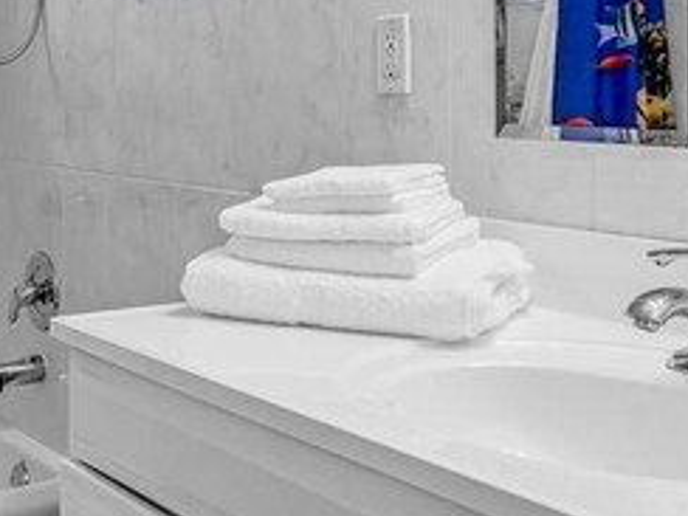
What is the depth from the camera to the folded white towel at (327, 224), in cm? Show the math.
Opposite edges: (219, 227), (465, 216)
True span across the line of sight: about 27.2 cm
Span in the image = sqrt((465 - 219)^2 + (227 - 216)^2) = 246 px
Focal length: about 1330 px
Distance = focal length * true span / span in the image = 1330 * 27.2 / 246 = 147.1 cm
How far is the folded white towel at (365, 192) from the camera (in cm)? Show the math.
Opposite edges: (259, 194), (448, 186)
True span across the line of sight: about 21.0 cm
Span in the image = sqrt((448 - 259)^2 + (194 - 186)^2) = 189 px
Distance = focal length * true span / span in the image = 1330 * 21.0 / 189 = 147.8 cm
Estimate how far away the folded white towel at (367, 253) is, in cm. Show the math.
Opposite edges: (225, 256), (478, 238)
True span across the line of sight: about 27.9 cm
Span in the image = sqrt((478 - 225)^2 + (256 - 238)^2) = 254 px
Distance = focal length * true span / span in the image = 1330 * 27.9 / 254 = 146.1 cm
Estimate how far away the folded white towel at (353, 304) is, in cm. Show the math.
Opposite edges: (182, 300), (532, 291)
True span across the line of sight: about 37.3 cm
Span in the image = sqrt((532 - 182)^2 + (300 - 291)^2) = 350 px
Distance = focal length * true span / span in the image = 1330 * 37.3 / 350 = 141.7 cm
